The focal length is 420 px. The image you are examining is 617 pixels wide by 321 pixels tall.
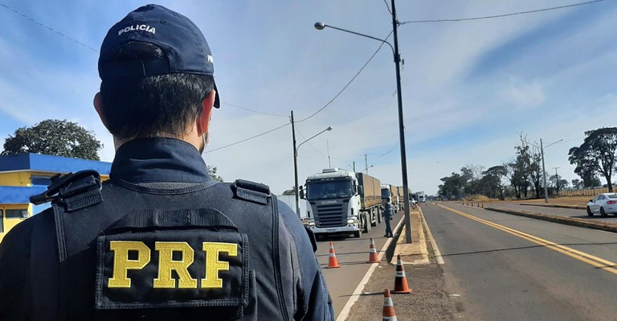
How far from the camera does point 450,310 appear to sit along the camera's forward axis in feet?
22.4

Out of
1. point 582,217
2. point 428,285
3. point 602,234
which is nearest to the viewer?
point 428,285

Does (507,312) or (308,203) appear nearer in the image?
(507,312)

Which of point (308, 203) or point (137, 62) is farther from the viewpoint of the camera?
point (308, 203)

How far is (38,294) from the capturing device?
108 cm

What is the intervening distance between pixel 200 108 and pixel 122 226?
0.49 meters

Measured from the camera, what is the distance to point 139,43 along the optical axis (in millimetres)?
1320

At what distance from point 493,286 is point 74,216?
346 inches

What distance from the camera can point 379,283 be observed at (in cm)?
927

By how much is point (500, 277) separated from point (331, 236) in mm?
13554

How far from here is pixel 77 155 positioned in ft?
159

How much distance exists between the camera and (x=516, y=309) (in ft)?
22.0

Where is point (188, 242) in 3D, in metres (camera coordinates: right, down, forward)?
(-0.32, 0.22, 1.12)

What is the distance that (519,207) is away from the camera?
4441cm

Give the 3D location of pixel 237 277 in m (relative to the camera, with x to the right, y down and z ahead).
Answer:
(-0.19, 0.32, 1.14)

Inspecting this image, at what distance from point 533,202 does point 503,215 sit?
3484cm

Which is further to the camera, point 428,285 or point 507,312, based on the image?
point 428,285

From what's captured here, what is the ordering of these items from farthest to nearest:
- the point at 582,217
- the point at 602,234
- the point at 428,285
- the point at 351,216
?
the point at 582,217 → the point at 351,216 → the point at 602,234 → the point at 428,285

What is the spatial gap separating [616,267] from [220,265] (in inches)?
440

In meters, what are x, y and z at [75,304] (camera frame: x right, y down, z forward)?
(-0.59, 0.37, 1.08)

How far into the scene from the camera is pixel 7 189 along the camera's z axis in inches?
851

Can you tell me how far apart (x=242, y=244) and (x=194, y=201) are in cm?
19

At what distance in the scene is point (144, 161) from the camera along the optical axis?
1.27 meters
